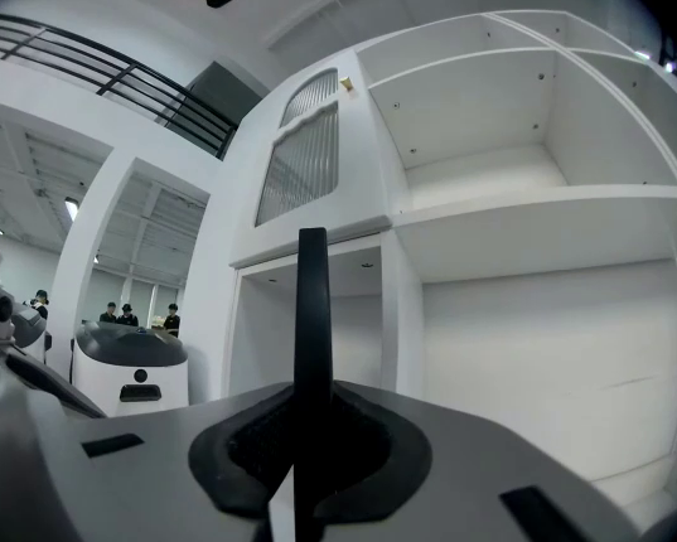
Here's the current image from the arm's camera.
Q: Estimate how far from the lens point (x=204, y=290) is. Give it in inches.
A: Close to 40.5 in.
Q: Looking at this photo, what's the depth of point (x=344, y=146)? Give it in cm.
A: 24.9 cm.
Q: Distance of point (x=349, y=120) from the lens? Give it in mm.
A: Its depth is about 266 mm.
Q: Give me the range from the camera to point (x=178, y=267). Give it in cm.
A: The camera is 356.8 cm from point (x=178, y=267).
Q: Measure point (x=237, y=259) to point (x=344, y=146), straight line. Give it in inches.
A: Just about 10.0 in.
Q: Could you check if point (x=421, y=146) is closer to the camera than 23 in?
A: Yes
